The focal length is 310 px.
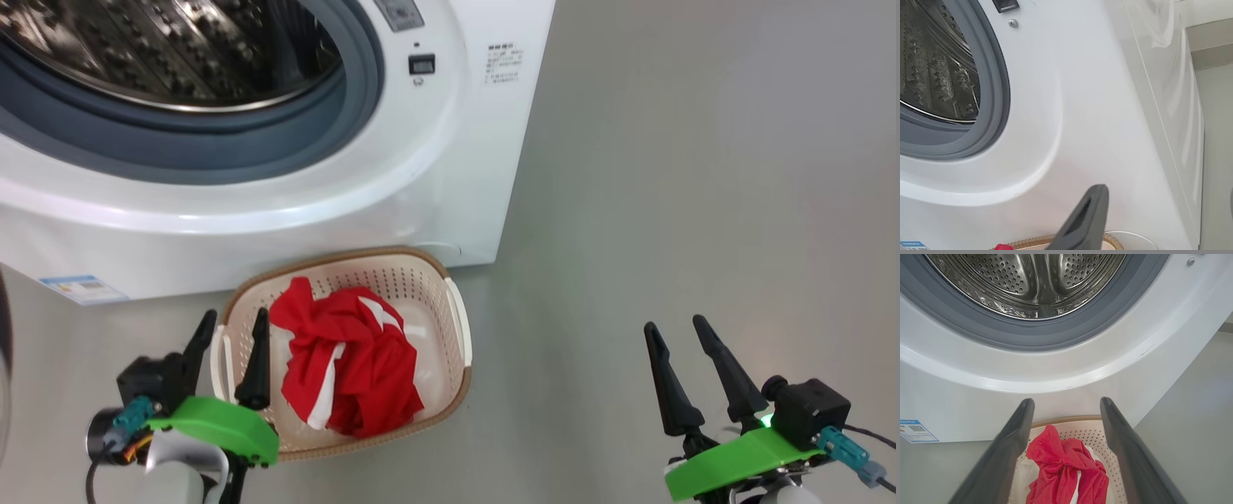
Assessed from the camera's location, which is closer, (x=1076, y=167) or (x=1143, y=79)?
(x=1143, y=79)

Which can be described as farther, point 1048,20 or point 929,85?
point 929,85

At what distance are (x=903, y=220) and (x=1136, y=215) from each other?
1.396 ft

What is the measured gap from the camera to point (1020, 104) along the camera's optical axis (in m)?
0.388

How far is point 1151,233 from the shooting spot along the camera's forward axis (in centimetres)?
43.1

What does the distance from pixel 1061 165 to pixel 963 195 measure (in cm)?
21.1

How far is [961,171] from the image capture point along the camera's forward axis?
0.509m

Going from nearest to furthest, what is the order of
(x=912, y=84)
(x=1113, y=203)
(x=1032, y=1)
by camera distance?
(x=1032, y=1) → (x=1113, y=203) → (x=912, y=84)

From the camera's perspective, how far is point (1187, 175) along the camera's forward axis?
18.18 inches

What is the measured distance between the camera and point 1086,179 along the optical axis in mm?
402

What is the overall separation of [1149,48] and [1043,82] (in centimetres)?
12.4

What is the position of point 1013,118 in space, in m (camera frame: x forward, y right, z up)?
(0.406, -0.060, 0.007)

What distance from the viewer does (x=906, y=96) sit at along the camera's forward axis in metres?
0.595

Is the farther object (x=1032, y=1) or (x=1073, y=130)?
(x=1073, y=130)

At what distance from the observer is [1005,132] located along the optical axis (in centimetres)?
42.9

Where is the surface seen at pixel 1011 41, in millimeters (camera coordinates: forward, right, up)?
(339, -52, 82)

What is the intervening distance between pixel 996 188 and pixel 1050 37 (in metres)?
0.281

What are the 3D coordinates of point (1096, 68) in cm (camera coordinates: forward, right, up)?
(30.0, 2.8, 5.3)

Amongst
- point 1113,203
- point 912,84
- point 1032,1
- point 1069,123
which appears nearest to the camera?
point 1032,1

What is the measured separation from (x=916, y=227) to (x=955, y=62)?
326 millimetres

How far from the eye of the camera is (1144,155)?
344 mm

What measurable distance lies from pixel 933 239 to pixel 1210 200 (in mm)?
522

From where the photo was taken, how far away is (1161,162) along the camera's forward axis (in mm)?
346
